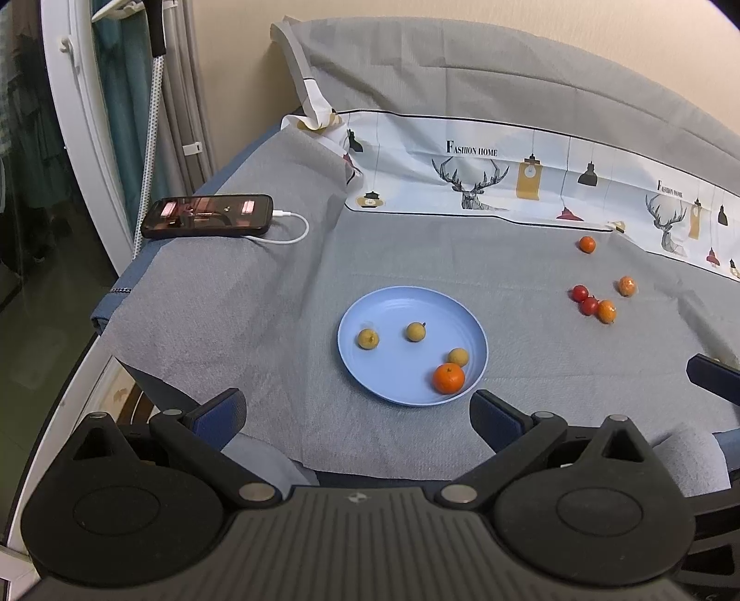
The width across the blue plate at (370, 384) works out to 0.20 m.
